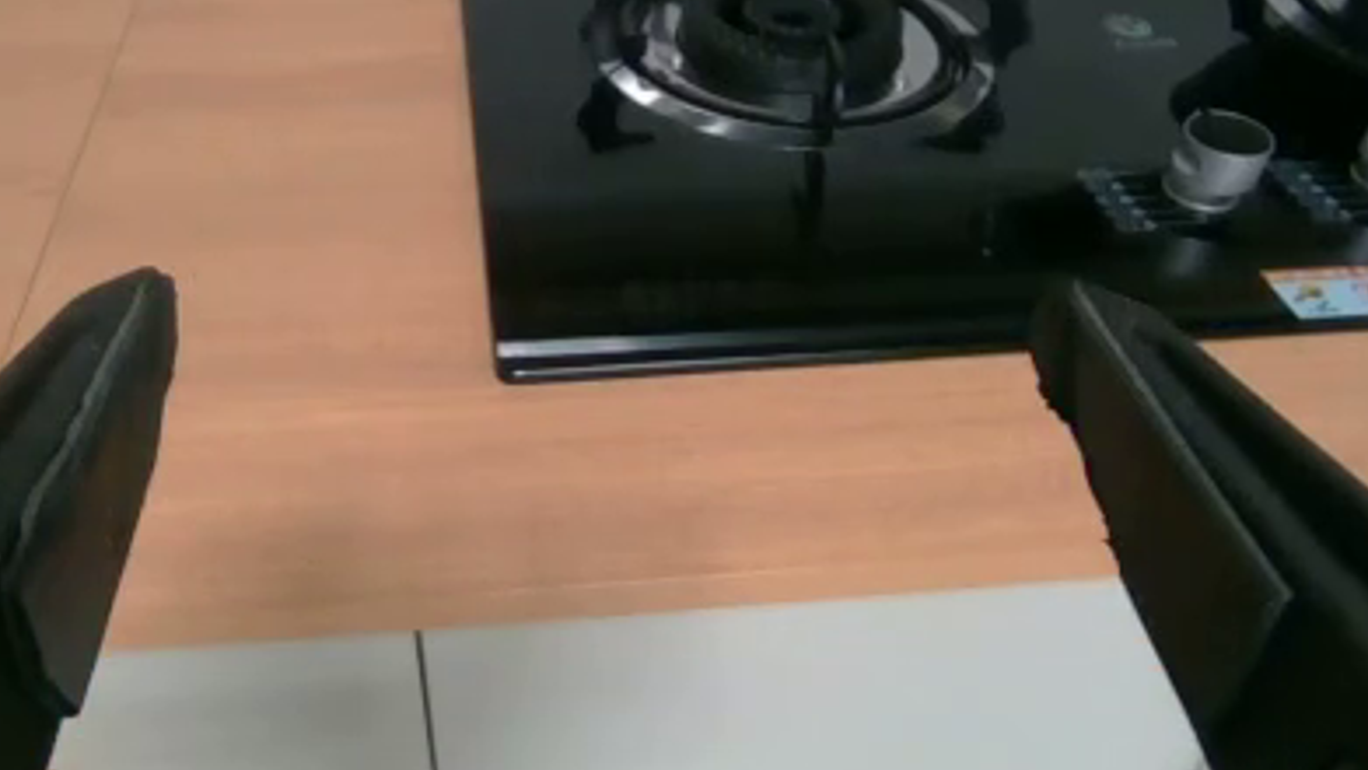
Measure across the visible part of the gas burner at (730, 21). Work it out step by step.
Actual size ≈ 22.2 cm
Edge pixels: (586, 21), (967, 21)
Size in pixels = 967 − 586 = 381 px
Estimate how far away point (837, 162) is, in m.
0.570
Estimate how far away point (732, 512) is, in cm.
43.1
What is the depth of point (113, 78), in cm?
62.7
